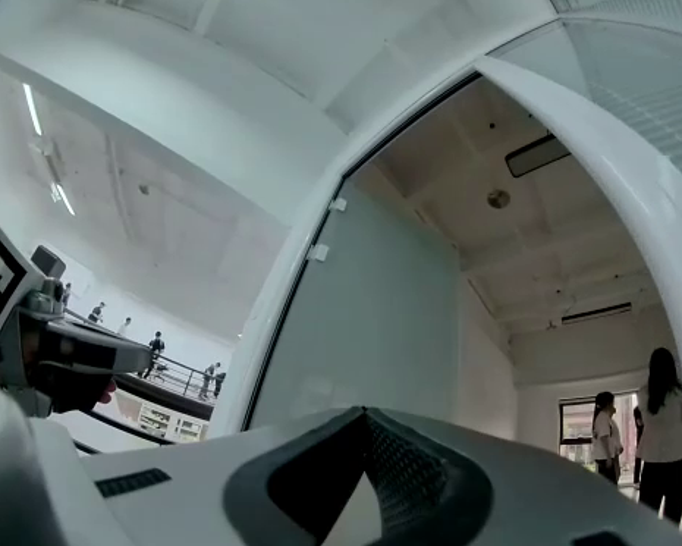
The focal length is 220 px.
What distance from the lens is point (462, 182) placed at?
7.316ft

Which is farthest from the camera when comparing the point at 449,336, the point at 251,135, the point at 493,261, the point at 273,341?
the point at 493,261

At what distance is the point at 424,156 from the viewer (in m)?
2.154

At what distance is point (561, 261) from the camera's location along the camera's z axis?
94.35 inches

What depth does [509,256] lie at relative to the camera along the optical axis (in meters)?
2.553

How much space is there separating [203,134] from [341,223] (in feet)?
4.159

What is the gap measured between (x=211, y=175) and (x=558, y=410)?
619.7 cm

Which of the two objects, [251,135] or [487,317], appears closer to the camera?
[251,135]

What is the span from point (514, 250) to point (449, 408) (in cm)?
268.3

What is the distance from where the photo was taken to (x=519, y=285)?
3.001m

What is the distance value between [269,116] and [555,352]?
563.5 centimetres

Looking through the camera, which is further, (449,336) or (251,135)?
(251,135)

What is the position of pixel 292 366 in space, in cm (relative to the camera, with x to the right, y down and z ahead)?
(-17.9, 32.9, 75.3)

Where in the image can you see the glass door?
(374, 316)

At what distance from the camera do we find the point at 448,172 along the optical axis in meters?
2.202

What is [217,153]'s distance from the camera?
139.1 cm

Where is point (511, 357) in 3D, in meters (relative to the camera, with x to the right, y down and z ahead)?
(3.484, 1.694, 3.567)

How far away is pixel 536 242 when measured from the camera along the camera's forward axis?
2.303m
